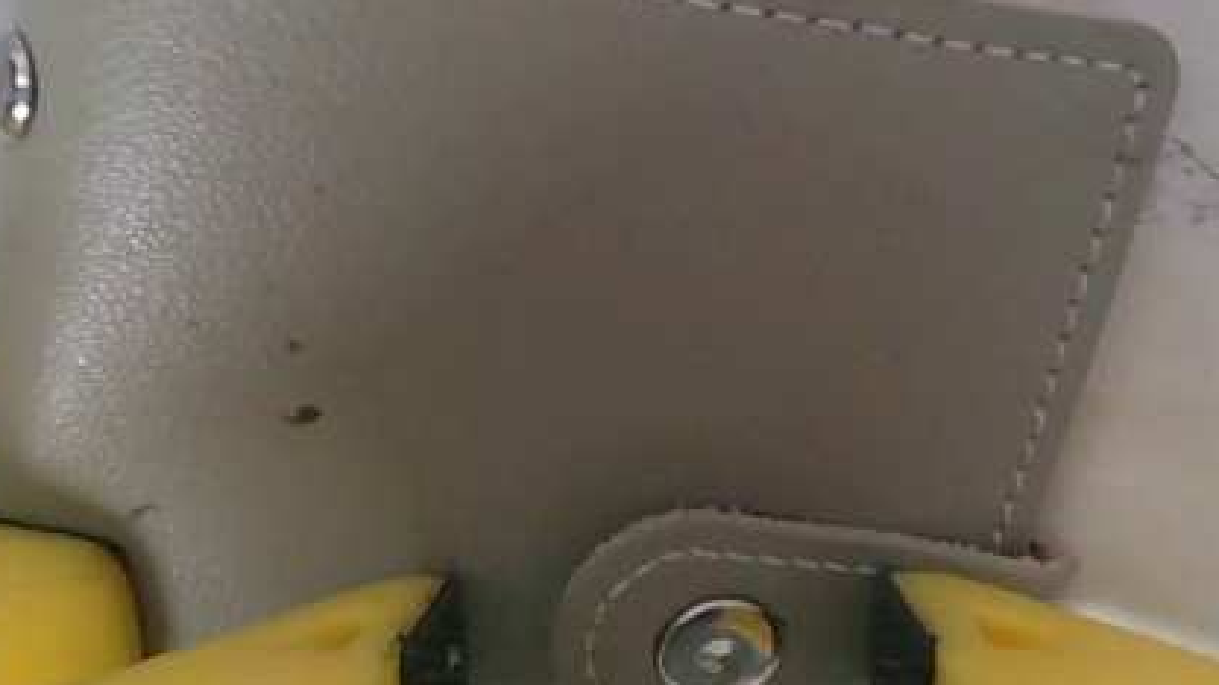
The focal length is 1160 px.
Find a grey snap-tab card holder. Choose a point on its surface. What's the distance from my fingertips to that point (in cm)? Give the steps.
Where the fingertips would meet: pixel (673, 629), depth ≈ 9.3 cm
Grey snap-tab card holder: pixel (441, 241), depth ≈ 8.3 cm
Ahead = object depth - fingertip depth = 8.3 - 9.3 = -1.0 cm
Right of the fingertips ≈ -1.7 cm
Down from the fingertips ≈ -3.2 cm
Straight-line distance = √(ahead² + right² + down²) = √((-1.0)² + (-1.7)² + (-3.2)²) = 3.8 cm
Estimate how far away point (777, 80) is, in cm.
8.2
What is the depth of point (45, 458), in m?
0.09
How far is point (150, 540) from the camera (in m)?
0.09
